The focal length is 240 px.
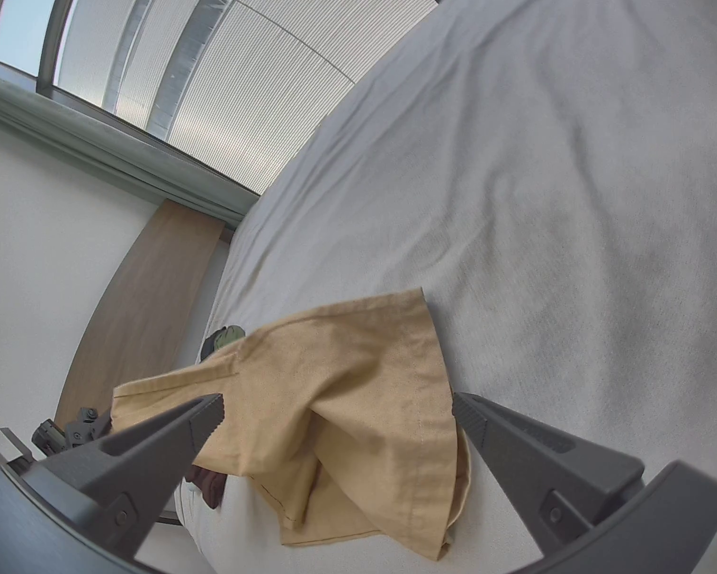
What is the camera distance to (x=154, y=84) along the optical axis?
71.4 cm

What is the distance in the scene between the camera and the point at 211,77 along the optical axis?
77.8cm

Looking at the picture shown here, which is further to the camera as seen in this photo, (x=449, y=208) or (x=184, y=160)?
(x=184, y=160)

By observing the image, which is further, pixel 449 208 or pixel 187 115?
pixel 187 115

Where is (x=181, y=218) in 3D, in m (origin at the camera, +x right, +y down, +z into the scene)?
(-0.980, -0.372, 1.130)

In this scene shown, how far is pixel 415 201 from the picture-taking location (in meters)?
0.272

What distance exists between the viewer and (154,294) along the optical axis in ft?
2.870

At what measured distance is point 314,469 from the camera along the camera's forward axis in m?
0.217

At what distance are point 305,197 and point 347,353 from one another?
0.487m

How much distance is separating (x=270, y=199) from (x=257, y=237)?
0.720 ft

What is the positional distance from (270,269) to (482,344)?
51.4 centimetres

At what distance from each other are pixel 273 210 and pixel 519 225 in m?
0.787

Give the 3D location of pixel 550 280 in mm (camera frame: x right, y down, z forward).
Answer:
(127, -3, 141)

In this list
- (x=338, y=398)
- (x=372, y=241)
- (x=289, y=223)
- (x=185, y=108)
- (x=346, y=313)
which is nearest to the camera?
(x=338, y=398)

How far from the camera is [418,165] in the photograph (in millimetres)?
292

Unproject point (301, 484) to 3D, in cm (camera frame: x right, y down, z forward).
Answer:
(-5.5, 20.6, 21.3)

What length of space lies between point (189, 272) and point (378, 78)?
3.766 feet

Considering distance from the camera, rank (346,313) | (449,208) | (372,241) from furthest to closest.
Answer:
(372,241) > (449,208) > (346,313)

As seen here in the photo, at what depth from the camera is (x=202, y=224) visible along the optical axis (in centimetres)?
120.4

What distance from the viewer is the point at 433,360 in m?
0.175

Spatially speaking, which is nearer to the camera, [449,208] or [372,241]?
[449,208]

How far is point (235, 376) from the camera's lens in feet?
0.739

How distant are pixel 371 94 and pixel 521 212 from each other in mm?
622
